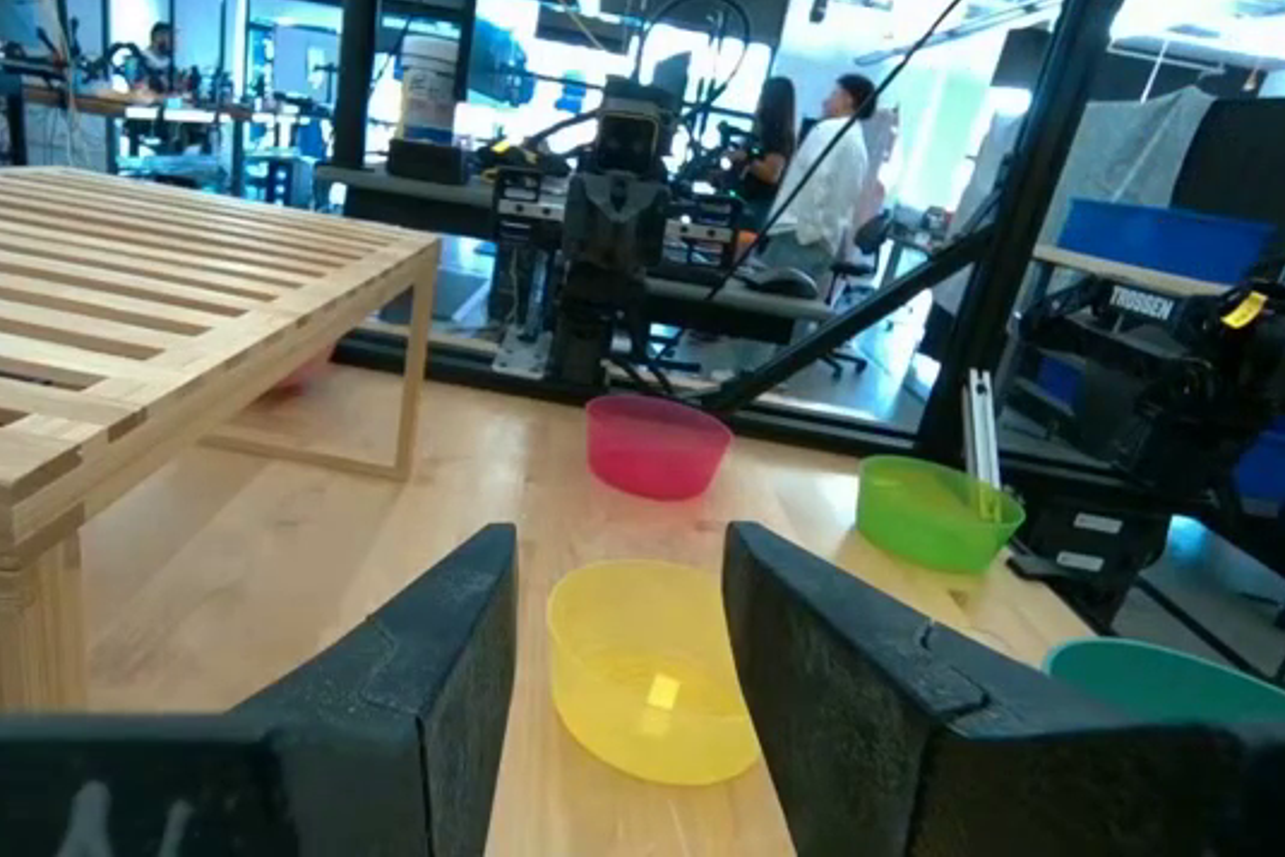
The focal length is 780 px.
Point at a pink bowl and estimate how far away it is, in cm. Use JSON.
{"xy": [661, 426], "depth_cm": 66.9}
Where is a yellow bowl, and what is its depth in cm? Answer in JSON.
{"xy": [652, 723], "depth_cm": 30.9}
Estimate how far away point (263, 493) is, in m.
0.493
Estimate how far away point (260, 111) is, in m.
4.503
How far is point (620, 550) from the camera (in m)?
0.502
